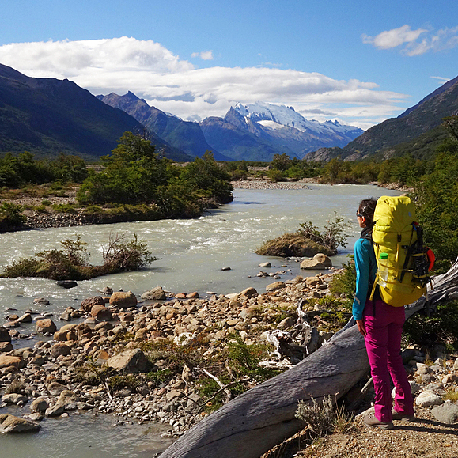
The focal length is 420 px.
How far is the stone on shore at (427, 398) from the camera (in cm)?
489.3
